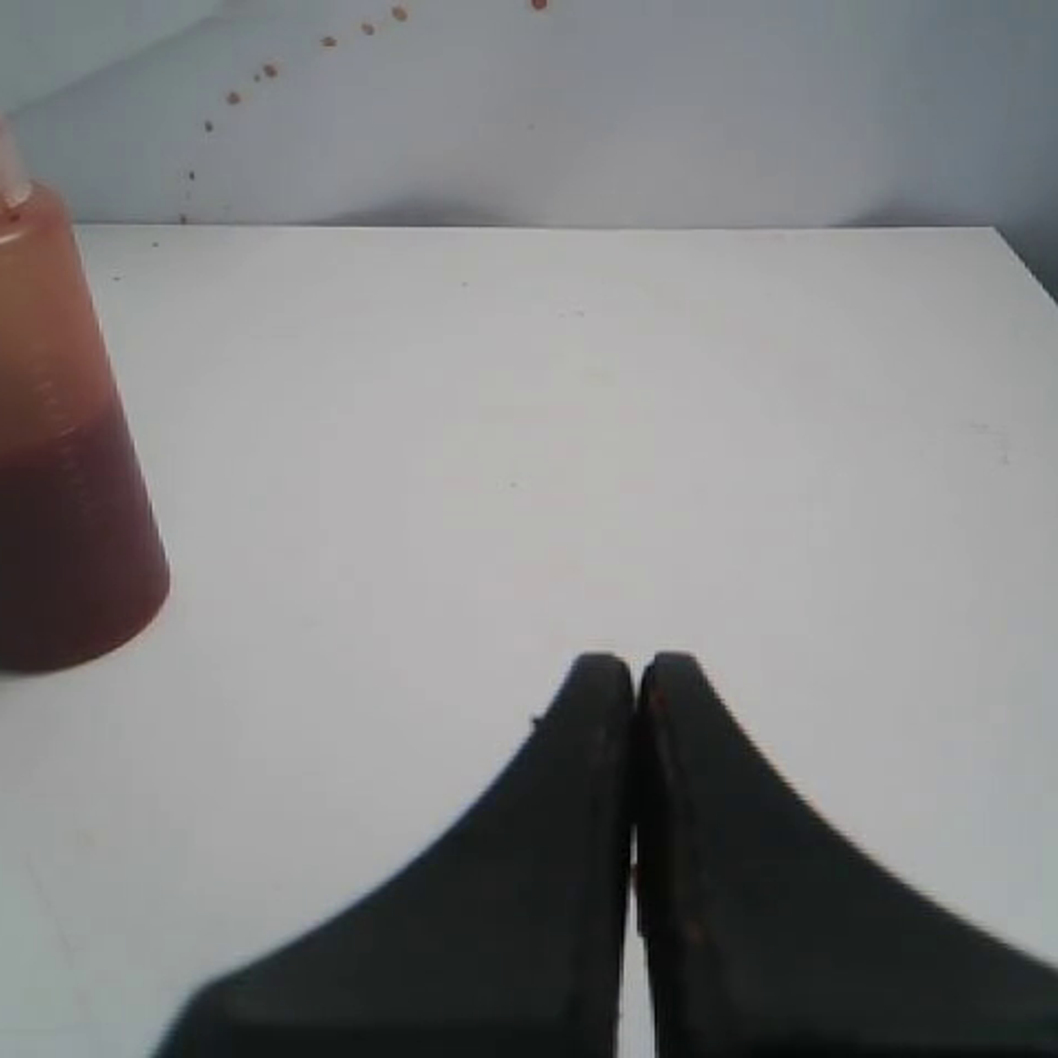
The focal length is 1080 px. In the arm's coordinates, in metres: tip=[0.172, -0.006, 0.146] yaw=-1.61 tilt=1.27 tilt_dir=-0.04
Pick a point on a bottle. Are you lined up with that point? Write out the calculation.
Bottle: at (34, 519)
Where the gripper would land if it went straight down: below the picture
Error right in the picture ≈ -0.181 m
Error up in the picture ≈ 0.192 m
Picture right, in the arm's axes = (cos(yaw), sin(yaw)) = (cos(-1.61), sin(-1.61)) = (-0.039, -0.999)
Picture up, in the arm's axes = (-sin(yaw), cos(yaw)) = (0.999, -0.039)
Move = error right * picture right + error up * picture up = -0.181 * (-0.039, -0.999) + 0.192 * (0.999, -0.039) = (0.199, 0.173) m
Target = tip + move = (0.172, -0.006) + (0.199, 0.173) = (0.371, 0.167) m
Distance to move = sqrt(0.199^2 + 0.173^2) = 0.264 m
Lined up (within 0.02 m)? 0.264 >= 0.02, so no
